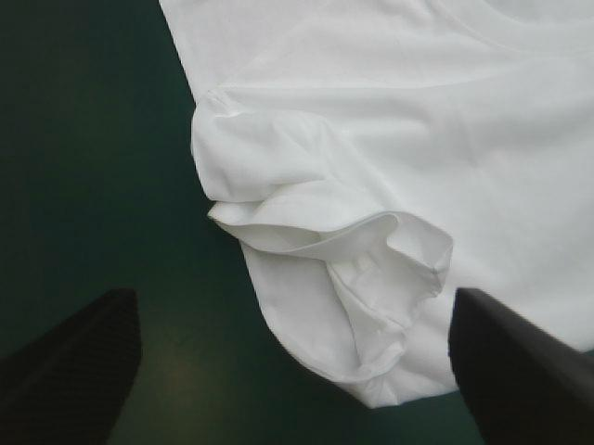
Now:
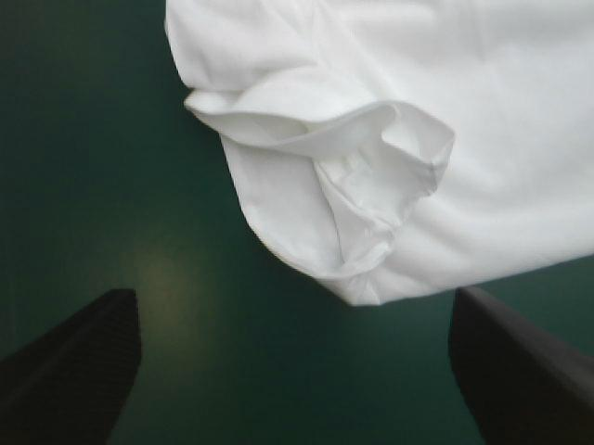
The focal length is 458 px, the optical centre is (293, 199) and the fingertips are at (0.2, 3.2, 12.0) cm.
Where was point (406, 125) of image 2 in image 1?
[408, 231]
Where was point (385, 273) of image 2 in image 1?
[400, 372]
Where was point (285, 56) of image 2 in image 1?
[297, 172]
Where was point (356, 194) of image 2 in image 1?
[368, 295]
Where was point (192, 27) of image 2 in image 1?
[215, 149]
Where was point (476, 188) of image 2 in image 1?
[479, 286]
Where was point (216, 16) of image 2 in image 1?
[236, 139]
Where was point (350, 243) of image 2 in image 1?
[365, 343]
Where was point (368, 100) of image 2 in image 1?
[373, 209]
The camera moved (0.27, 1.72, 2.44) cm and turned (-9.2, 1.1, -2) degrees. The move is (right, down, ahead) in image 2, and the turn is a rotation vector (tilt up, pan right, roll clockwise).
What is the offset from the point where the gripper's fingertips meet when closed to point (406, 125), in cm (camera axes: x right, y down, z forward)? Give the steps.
In image 1: (408, 231)
Lens distortion: small
Corrected for the turn = (408, 231) rotated by (9.2, -1.1, 2) degrees = (399, 161)
Disparity in y = 161 - 125 = 36 px
Pixels from centre = 161 - 199 = -38 px
Depth = (focal length * move down - pixels from centre * move ahead) / disparity = (458 * 1.72 - (-38) * 2.44) / 36 = (787.76 - (-92.72)) / 36 = 880.48 / 36 = 24.5 cm
Right of the camera = (x - centre x) * depth / focal length = (406 - 293) * 24.5 / 458 = 6.0 cm
Down from the camera = (y - centre y) * depth / focal length = (125 - 199) * 24.5 / 458 = -4.0 cm
Offset = (right, down, depth) - fingertips = (6.0, -4.0, 24.5) - (0.2, 3.2, 12.0) = (5.8, -7.2, 12.5) cm
Is that point where the fingertips would close? no
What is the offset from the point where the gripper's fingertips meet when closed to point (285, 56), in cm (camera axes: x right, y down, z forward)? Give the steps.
In image 1: (297, 172)
Lens distortion: small
Corrected for the turn = (297, 172) rotated by (9.2, -1.1, 2) degrees = (290, 97)
Disparity in y = 97 - 56 = 41 px
Pixels from centre = 97 - 199 = -102 px
Depth = (focal length * move down - pixels from centre * move ahead) / disparity = (458 * 1.72 - (-102) * 2.44) / 41 = (787.76 - (-248.88)) / 41 = 1036.64 / 41 = 25.3 cm
Right of the camera = (x - centre x) * depth / focal length = (285 - 293) * 25.3 / 458 = -0.4 cm
Down from the camera = (y - centre y) * depth / focal length = (56 - 199) * 25.3 / 458 = -7.9 cm
Offset = (right, down, depth) - fingertips = (-0.4, -7.9, 25.3) - (0.2, 3.2, 12.0) = (-0.6, -11.1, 13.3) cm
Is that point where the fingertips would close? no
